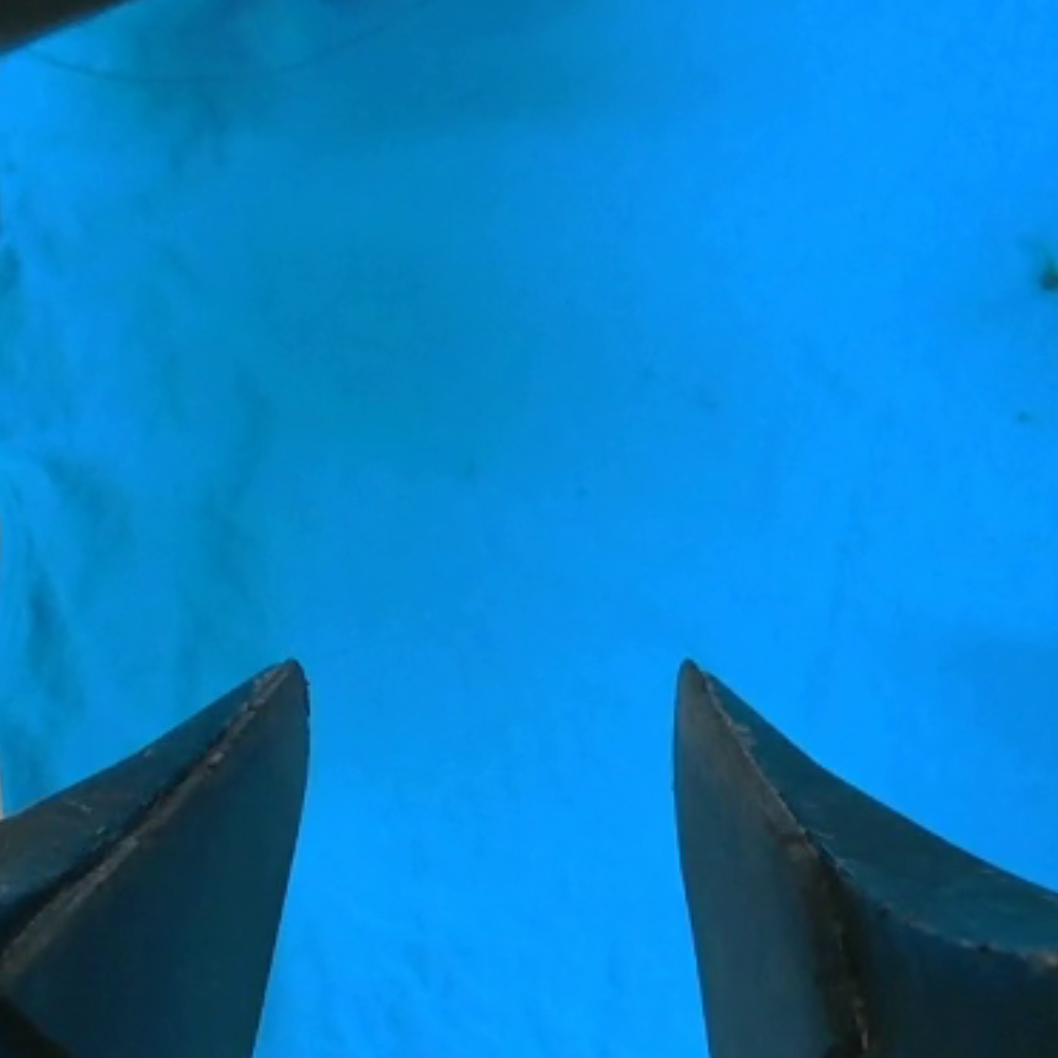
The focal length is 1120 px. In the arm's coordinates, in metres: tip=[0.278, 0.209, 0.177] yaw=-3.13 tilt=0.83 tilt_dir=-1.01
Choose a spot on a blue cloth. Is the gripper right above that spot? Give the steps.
Blue cloth: at (854, 294)
Spot straight below the gripper: (830, 520)
Error right in the image: about 0.004 m
Error up in the image: about 0.057 m
Image right, in the arm's axes = (cos(yaw), sin(yaw)) = (cos(-3.13), sin(-3.13)) = (-1.000, -0.012)
Image up, in the arm's axes = (-sin(yaw), cos(yaw)) = (0.012, -1.000)
Move = error right * image right + error up * image up = 0.004 * (-1.000, -0.012) + 0.057 * (0.012, -1.000) = (-0.003, -0.057) m
Goal = tip + move = (0.278, 0.209) + (-0.003, -0.057) = (0.275, 0.152) m
Distance to move = sqrt((-0.003)^2 + (-0.057)^2) = 0.057 m
Lined up (within 0.02 m)? 0.057 >= 0.02, so no
